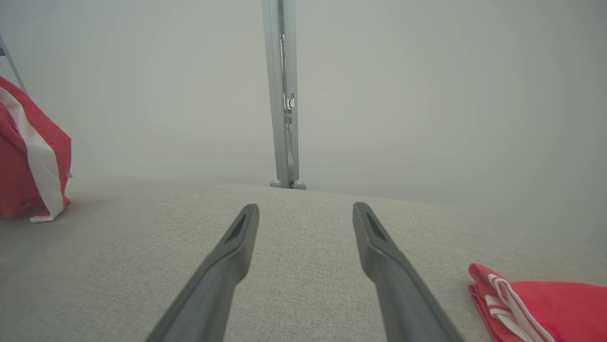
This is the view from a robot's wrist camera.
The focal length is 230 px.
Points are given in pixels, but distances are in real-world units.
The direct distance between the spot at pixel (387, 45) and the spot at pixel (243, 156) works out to 516 mm.
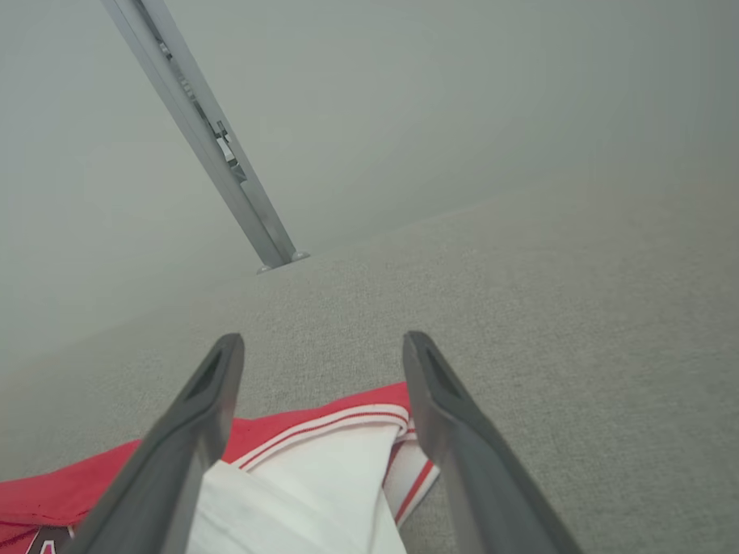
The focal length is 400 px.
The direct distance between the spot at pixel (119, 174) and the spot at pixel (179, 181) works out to 112 mm.
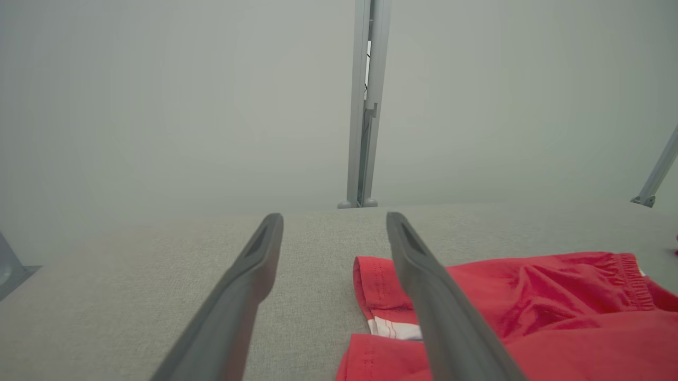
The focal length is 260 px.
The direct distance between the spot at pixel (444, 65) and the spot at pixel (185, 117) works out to 627 mm.
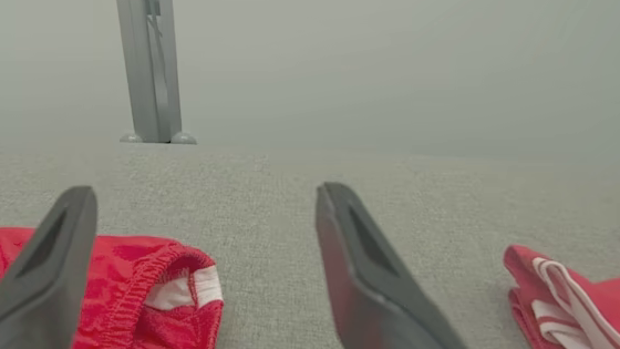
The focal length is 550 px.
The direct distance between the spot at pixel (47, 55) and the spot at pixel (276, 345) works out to 629 mm.
